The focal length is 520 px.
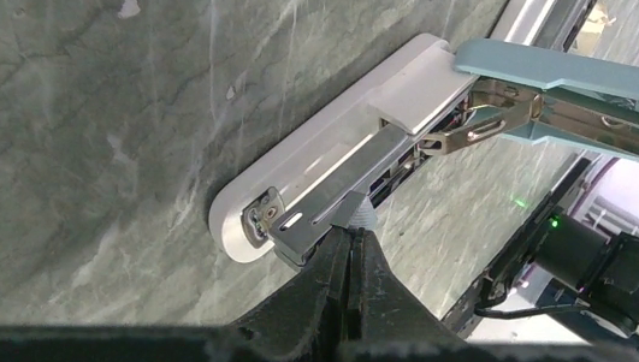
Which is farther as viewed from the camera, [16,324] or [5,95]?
[16,324]

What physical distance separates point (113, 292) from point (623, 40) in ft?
1.466

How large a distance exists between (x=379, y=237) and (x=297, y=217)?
10.7 cm

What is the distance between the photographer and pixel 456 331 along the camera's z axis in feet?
1.580

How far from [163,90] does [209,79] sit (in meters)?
0.012

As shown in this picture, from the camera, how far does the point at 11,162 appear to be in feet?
0.347

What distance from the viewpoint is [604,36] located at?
37.0 cm

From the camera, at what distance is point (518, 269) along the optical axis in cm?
49.8

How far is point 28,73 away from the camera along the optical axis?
0.099 meters

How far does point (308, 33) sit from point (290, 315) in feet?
0.285

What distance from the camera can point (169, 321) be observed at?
167 mm

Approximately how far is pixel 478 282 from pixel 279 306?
407 millimetres

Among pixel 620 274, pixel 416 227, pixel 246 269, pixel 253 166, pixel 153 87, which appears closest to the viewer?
pixel 153 87

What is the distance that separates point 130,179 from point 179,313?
58mm

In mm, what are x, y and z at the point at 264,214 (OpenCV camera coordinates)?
(-15, 10, 152)

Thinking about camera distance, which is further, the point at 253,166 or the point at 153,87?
the point at 253,166

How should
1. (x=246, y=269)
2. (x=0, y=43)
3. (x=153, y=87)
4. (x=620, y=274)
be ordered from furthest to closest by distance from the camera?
(x=620, y=274)
(x=246, y=269)
(x=153, y=87)
(x=0, y=43)

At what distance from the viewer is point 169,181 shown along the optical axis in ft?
0.450

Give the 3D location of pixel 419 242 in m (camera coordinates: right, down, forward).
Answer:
(0.058, 0.036, 0.297)

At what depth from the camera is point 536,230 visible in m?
0.497

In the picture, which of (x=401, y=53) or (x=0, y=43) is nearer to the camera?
(x=0, y=43)

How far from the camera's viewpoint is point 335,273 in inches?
4.18

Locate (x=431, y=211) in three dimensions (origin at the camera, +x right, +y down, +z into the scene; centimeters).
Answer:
(6.3, 1.7, 28.5)
